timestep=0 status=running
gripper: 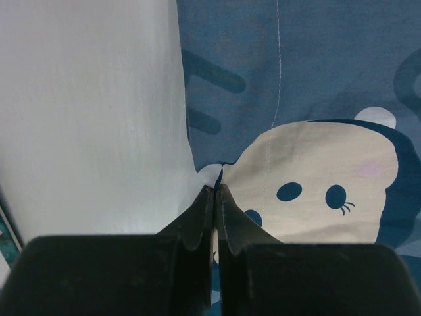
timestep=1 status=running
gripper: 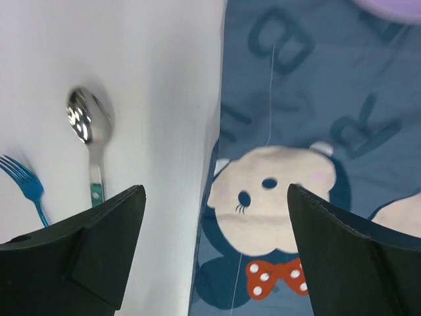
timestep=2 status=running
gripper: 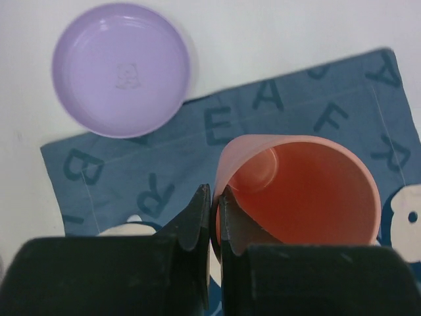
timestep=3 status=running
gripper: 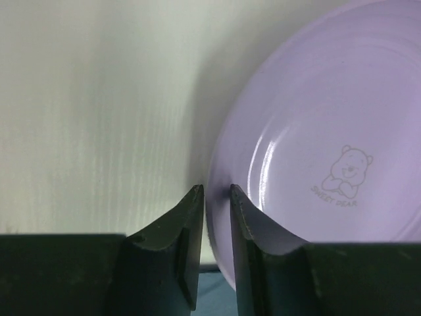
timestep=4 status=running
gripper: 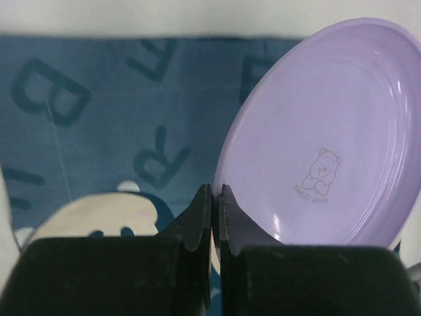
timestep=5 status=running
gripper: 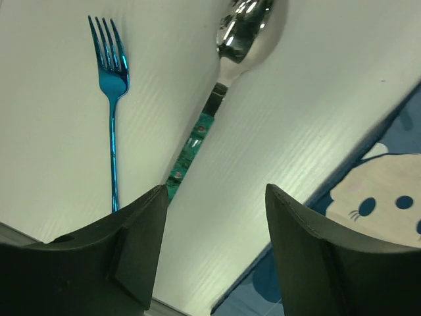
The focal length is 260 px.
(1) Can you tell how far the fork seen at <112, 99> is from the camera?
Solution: The camera sees the fork seen at <112, 99> at a depth of 20.4 centimeters.
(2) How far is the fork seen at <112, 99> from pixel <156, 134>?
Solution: The 3D distance between the fork seen at <112, 99> and pixel <156, 134> comes to 4.4 centimeters.
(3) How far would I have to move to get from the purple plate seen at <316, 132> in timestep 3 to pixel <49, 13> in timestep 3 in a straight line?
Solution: Straight-line distance, the purple plate seen at <316, 132> in timestep 3 to pixel <49, 13> in timestep 3: 13.9 centimeters.
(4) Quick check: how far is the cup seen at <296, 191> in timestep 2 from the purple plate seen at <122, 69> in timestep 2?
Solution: Measured point to point, the cup seen at <296, 191> in timestep 2 and the purple plate seen at <122, 69> in timestep 2 are 32.7 centimeters apart.
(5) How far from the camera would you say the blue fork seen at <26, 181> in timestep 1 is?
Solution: Looking through the camera, the blue fork seen at <26, 181> in timestep 1 is about 28.0 centimeters away.
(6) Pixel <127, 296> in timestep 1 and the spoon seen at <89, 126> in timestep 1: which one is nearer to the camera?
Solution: Looking at pixel <127, 296> in timestep 1 and the spoon seen at <89, 126> in timestep 1, what sits nearer the lens is the spoon seen at <89, 126> in timestep 1.
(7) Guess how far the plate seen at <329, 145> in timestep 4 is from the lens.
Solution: The estimated depth of the plate seen at <329, 145> in timestep 4 from the camera is 18.0 centimeters.
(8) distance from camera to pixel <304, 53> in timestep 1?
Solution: Pixel <304, 53> in timestep 1 lies at roughly 23.8 centimeters from the camera.
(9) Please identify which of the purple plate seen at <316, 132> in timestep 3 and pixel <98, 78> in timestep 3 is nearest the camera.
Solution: Of the purple plate seen at <316, 132> in timestep 3 and pixel <98, 78> in timestep 3, the camera is closer to pixel <98, 78> in timestep 3.
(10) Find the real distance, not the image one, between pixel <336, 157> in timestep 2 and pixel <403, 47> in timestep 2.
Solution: A string stretched from pixel <336, 157> in timestep 2 to pixel <403, 47> in timestep 2 would measure 41.7 centimeters.
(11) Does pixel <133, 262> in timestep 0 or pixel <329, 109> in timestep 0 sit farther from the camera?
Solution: As for pixel <133, 262> in timestep 0 and pixel <329, 109> in timestep 0, the farther away is pixel <329, 109> in timestep 0.
